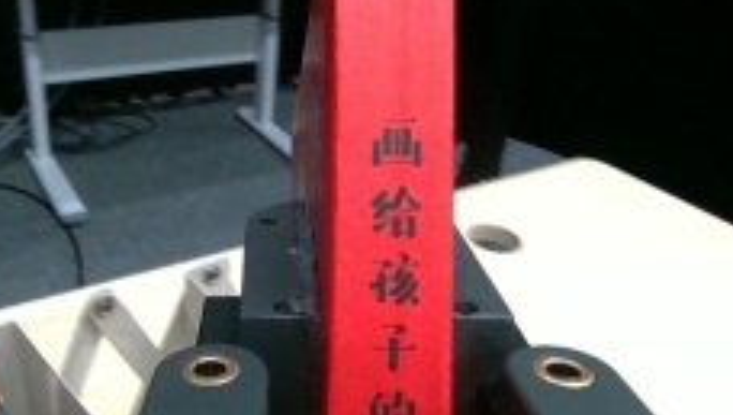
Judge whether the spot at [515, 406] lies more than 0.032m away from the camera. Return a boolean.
true
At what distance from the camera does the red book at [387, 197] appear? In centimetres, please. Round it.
7cm, roughly.
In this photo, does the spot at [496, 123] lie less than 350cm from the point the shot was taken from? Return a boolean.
true
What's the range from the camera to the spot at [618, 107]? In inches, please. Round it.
The camera is 69in from the spot at [618, 107].
